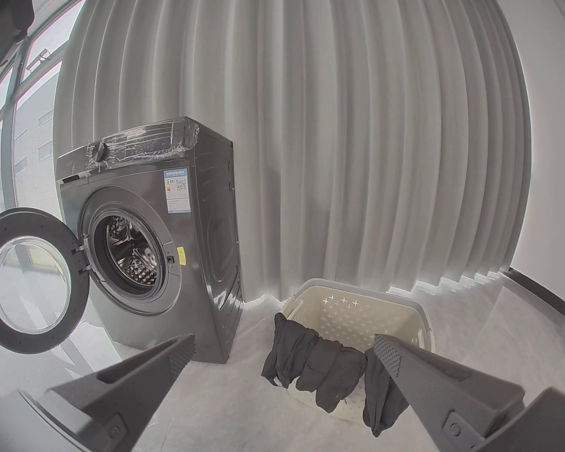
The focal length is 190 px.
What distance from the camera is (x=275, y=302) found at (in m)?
1.038

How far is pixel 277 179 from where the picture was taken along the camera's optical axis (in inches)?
33.63

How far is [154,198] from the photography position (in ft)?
1.480

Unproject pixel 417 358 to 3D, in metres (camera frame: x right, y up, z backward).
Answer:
(0.060, -0.057, -0.062)

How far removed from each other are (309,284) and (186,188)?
1.524 feet

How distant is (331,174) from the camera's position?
2.785ft

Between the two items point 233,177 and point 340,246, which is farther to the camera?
point 340,246

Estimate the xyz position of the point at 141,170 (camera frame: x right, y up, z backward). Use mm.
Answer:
(-368, 152, -429)

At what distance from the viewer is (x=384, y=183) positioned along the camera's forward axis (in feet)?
2.976

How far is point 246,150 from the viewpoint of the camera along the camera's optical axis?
2.734ft

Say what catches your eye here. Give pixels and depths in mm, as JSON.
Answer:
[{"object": "basket", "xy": [365, 311], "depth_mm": 557}]

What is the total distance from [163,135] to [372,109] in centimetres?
83.5

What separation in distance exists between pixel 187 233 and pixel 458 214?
1.373 meters

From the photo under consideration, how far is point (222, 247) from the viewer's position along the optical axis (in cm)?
67.5

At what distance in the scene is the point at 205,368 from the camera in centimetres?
59.9

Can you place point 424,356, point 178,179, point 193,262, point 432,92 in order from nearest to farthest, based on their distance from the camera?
point 424,356 < point 178,179 < point 193,262 < point 432,92

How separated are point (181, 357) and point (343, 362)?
1.216ft

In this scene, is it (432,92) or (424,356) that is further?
(432,92)
